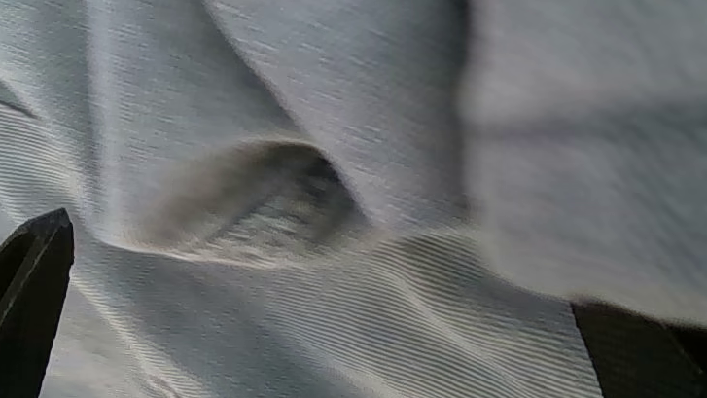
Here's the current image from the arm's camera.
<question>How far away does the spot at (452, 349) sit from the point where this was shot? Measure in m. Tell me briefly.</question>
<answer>Approximately 0.158 metres.</answer>
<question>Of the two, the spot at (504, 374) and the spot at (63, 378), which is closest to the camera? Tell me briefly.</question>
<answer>The nearer one is the spot at (504, 374).</answer>
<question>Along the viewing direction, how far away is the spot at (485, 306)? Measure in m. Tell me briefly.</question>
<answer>Estimated at 0.150 metres.</answer>
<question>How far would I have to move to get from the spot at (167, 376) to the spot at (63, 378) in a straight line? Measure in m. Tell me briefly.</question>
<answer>They're about 0.071 metres apart.</answer>
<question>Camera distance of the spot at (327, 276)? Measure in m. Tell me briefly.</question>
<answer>Somewhere near 0.171 metres.</answer>
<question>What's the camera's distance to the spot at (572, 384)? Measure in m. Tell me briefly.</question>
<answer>0.144 metres.</answer>
